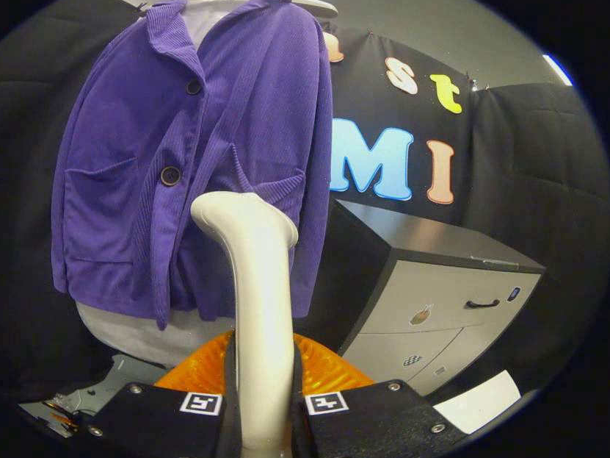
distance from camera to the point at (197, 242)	0.243 metres
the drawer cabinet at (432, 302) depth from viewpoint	0.332 metres
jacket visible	1
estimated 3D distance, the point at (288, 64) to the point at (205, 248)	0.282 metres
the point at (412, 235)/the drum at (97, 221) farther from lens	not visible
